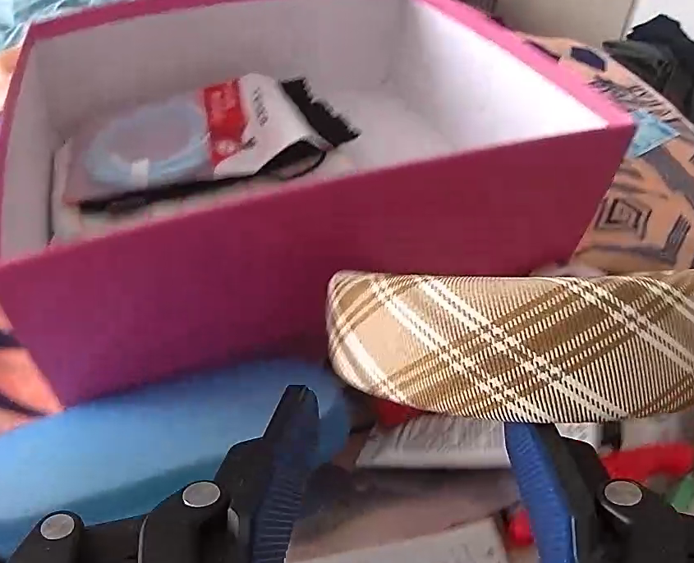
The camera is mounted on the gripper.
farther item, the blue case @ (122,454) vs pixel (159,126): Pixel (159,126)
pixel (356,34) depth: 0.372 meters
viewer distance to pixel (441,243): 0.211 meters
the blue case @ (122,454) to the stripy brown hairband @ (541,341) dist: 0.136 meters
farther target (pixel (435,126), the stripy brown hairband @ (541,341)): Pixel (435,126)
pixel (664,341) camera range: 0.081 meters
